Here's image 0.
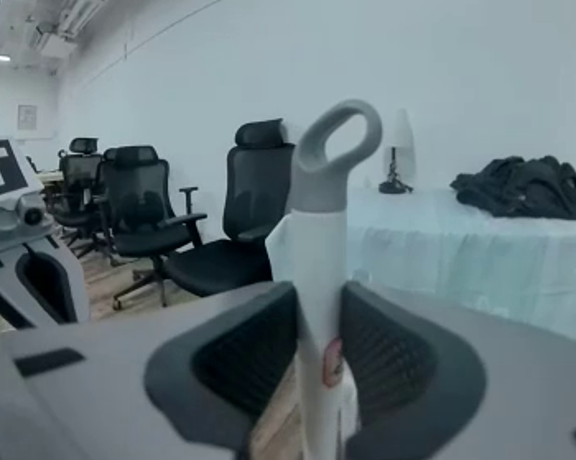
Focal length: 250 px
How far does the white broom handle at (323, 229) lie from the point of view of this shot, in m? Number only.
0.09

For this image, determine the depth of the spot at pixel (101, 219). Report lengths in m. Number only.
1.49

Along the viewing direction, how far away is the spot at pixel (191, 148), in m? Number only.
1.82

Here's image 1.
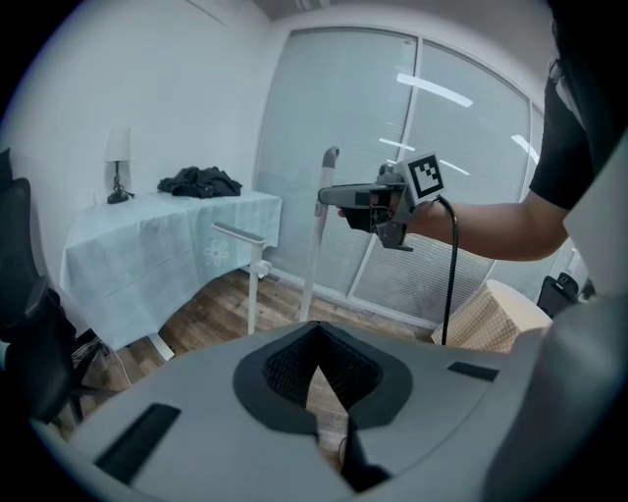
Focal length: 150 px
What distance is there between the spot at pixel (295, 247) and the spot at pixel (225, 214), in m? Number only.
0.69

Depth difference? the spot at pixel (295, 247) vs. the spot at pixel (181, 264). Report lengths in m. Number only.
0.78

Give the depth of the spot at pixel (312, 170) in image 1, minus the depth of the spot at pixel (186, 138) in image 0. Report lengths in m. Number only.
-0.82

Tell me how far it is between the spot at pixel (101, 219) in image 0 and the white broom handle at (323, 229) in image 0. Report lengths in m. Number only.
1.87

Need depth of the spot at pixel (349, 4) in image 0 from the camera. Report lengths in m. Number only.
0.91

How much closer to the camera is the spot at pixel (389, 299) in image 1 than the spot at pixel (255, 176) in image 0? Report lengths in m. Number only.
0.20

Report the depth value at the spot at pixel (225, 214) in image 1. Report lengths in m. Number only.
0.67

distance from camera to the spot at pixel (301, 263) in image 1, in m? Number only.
1.33

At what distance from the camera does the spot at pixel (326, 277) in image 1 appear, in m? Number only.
1.31

